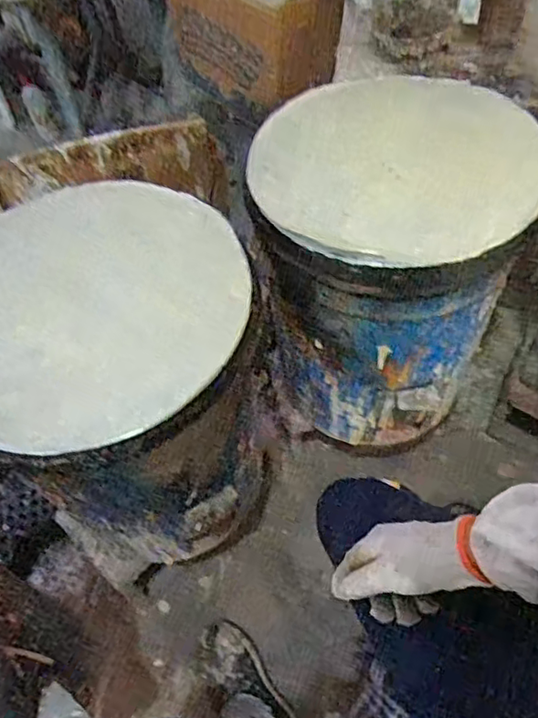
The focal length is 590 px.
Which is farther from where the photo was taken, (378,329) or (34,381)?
(378,329)

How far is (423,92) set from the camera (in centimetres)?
86.2

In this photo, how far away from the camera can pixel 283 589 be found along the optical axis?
1.172 metres

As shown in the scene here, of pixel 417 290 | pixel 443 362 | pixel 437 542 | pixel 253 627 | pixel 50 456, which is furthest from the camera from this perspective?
pixel 253 627

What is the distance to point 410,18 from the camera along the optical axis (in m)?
1.000

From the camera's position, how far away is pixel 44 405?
0.631 m

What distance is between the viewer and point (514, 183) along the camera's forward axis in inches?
29.99

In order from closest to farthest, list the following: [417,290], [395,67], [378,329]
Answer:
[417,290], [378,329], [395,67]

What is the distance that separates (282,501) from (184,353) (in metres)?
0.700

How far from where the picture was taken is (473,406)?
133.8 centimetres

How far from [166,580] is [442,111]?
983mm

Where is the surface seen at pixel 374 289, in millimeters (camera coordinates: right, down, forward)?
(129, -85, 724)

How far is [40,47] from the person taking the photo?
2107mm

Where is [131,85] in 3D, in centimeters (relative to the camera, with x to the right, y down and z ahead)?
(-49.8, -99.3, 220.8)

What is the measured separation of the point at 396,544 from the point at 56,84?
2.165 metres

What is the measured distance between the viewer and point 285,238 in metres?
0.740

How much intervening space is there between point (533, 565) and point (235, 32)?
4.074 ft

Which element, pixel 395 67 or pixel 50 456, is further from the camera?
pixel 395 67

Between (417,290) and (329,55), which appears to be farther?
(329,55)

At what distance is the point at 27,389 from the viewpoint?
0.644 meters

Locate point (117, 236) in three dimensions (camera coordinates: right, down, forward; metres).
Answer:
(-0.191, -0.154, 0.757)

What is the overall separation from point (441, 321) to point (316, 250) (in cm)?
20.8

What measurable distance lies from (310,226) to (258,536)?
70.4 centimetres
